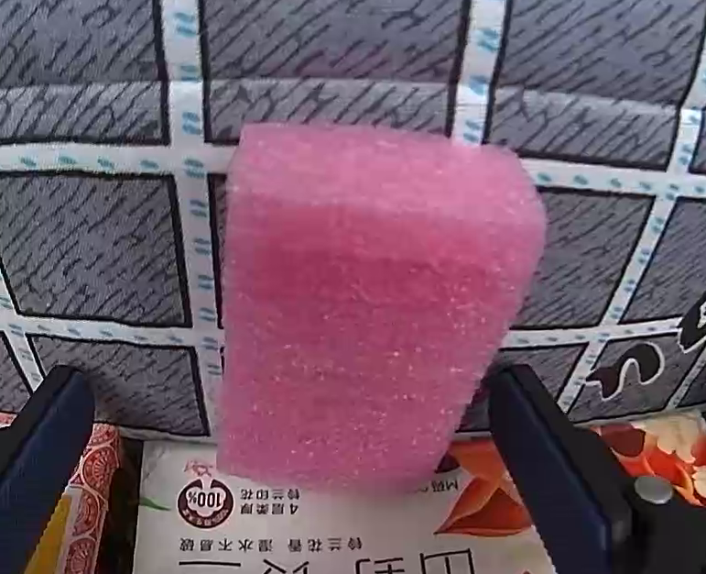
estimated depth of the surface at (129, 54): 6.6 centimeters
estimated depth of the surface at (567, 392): 12.9 centimeters
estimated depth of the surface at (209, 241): 8.9 centimeters
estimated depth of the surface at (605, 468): 8.0 centimeters
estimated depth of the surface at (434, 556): 11.7 centimeters
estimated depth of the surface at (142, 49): 6.5 centimeters
